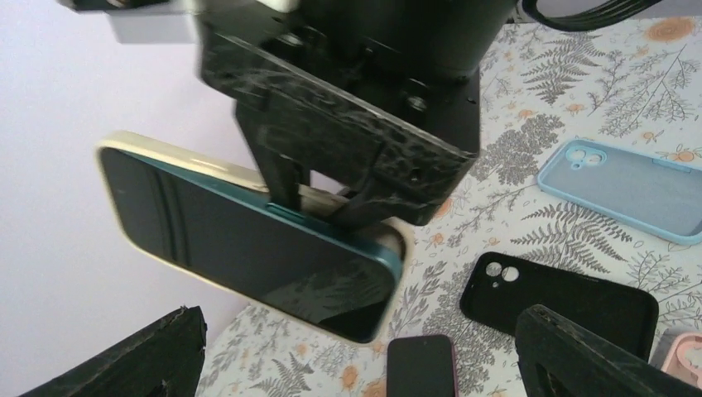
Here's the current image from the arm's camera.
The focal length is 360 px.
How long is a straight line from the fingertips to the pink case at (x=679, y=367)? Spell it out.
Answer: Thirty-one centimetres.
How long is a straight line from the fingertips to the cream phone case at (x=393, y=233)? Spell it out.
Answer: Six centimetres.
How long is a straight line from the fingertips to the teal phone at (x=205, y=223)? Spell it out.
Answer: Ten centimetres.
